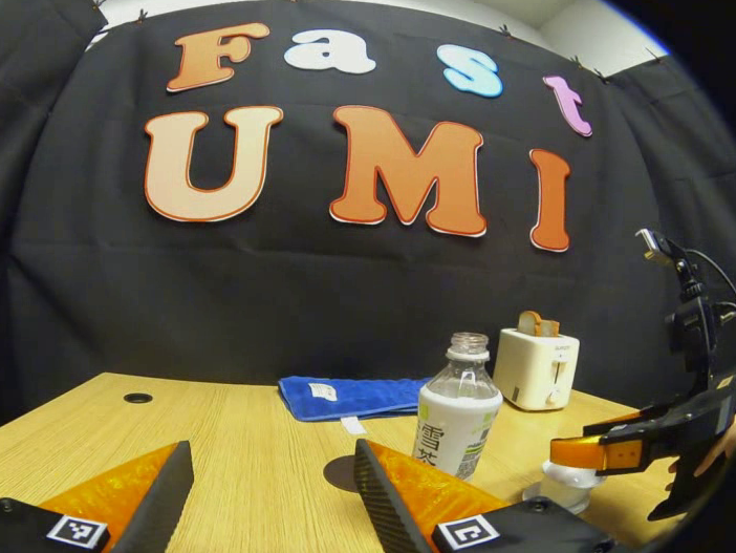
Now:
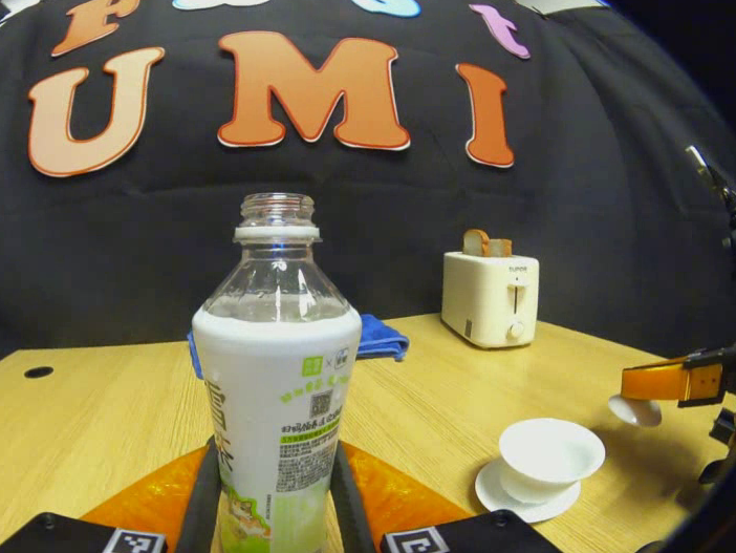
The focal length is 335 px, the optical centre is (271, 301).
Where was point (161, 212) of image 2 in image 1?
[273, 271]
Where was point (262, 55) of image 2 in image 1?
[371, 134]
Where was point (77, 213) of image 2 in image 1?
[191, 258]
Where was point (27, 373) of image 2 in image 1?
[126, 396]
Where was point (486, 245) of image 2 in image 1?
[538, 325]
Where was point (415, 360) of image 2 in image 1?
hidden
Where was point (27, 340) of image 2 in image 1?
[114, 365]
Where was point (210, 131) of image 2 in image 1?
[321, 203]
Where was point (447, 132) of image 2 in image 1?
[516, 219]
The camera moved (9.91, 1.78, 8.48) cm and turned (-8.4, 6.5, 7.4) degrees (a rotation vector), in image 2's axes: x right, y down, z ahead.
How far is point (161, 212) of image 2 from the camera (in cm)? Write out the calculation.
In image 1: (273, 271)
Lens distortion: too large to triangulate
Depth by eye ≈ 50.7 cm
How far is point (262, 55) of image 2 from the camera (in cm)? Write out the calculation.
In image 1: (371, 134)
Lens distortion: too large to triangulate
Depth by eye ≈ 45.4 cm
